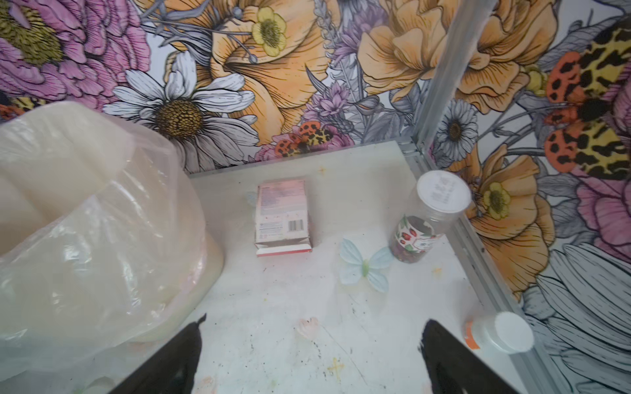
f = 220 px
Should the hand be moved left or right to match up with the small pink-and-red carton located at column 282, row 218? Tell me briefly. Going by the photo, left.
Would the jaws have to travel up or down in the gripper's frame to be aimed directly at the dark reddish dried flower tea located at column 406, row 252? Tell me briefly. You'd move down.
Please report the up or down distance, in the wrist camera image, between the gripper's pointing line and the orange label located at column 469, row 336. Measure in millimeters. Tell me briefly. Go 211 mm down.
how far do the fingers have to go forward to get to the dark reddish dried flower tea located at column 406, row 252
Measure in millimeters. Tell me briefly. Approximately 240 mm.
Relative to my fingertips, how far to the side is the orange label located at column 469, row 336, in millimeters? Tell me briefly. Maybe 229 mm right.
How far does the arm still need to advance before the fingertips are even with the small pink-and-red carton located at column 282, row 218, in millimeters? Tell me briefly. 301 mm ahead.
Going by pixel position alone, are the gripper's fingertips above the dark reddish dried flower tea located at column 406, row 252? No.
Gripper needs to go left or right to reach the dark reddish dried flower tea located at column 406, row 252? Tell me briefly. Right, judging by the image.
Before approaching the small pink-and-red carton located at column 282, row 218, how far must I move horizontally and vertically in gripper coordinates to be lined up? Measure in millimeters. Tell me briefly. Go 54 mm left and 120 mm down.
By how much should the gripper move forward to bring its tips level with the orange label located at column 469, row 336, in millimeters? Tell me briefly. Close to 146 mm.
